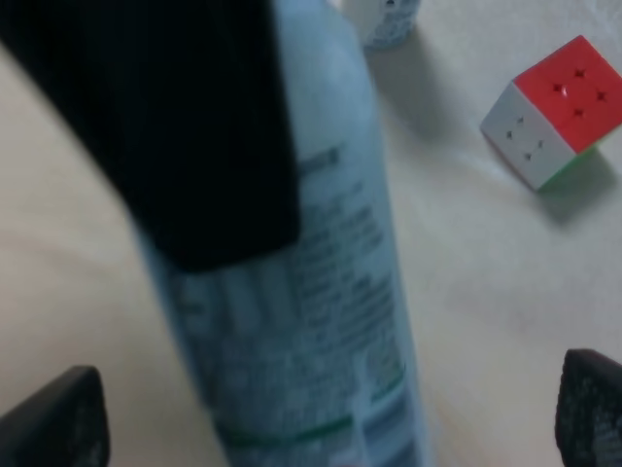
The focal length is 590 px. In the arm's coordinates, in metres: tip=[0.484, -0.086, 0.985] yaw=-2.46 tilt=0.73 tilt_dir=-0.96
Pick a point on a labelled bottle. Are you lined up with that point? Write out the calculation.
Labelled bottle: pixel (335, 293)
Going straight down, the gripper lands at: (325, 381)
Offset right in the image ≈ -0.001 m
Offset up in the image ≈ 0.013 m
Image right, in the arm's axes = (cos(yaw), sin(yaw)) = (cos(-2.46), sin(-2.46)) = (-0.777, -0.630)
Image up, in the arm's axes = (-sin(yaw), cos(yaw)) = (0.630, -0.777)
Move = offset right * image right + offset up * image up = -0.001 * (-0.777, -0.630) + 0.013 * (0.630, -0.777) = (0.009, -0.009) m
Target = tip + move = (0.484, -0.086) + (0.009, -0.009) = (0.493, -0.095) m
Distance to move = sqrt(0.009^2 + (-0.009)^2) = 0.013 m
Lined up (within 0.02 m)? 0.013 < 0.02, so yes
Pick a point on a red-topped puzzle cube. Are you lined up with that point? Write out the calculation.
Red-topped puzzle cube: pixel (553, 111)
Going straight down, the gripper lands at: (325, 381)
Offset right in the image ≈ 0.155 m
Offset up in the image ≈ 0.167 m
Image right, in the arm's axes = (cos(yaw), sin(yaw)) = (cos(-2.46), sin(-2.46)) = (-0.777, -0.630)
Image up, in the arm's axes = (-sin(yaw), cos(yaw)) = (0.630, -0.777)
Move = offset right * image right + offset up * image up = 0.155 * (-0.777, -0.630) + 0.167 * (0.630, -0.777) = (-0.015, -0.227) m
Target = tip + move = (0.484, -0.086) + (-0.015, -0.227) = (0.469, -0.313) m
Distance to move = sqrt((-0.015)^2 + (-0.227)^2) = 0.227 m
Lined up (within 0.02 m)? 0.227 >= 0.02, so no
